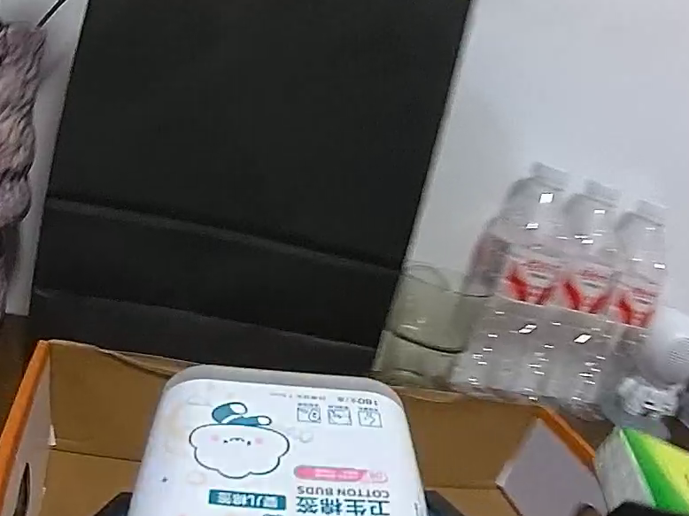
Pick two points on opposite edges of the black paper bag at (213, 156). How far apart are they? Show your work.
Actual size ≈ 24.8 cm
Edges: (60, 120), (420, 206)
Size in the image = sqrt((420 - 60)^2 + (206 - 120)^2) = 370 px
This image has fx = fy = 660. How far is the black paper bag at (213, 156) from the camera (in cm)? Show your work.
Depth = focal length * actual size / size in the image = 660 * 24.8 / 370 = 44.2 cm
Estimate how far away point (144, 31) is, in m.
0.387
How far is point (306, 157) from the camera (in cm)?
42.9
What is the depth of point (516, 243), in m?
0.540
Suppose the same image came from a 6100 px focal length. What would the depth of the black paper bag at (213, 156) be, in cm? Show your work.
Depth = focal length * actual size / size in the image = 6100 * 24.8 / 370 = 408.9 cm
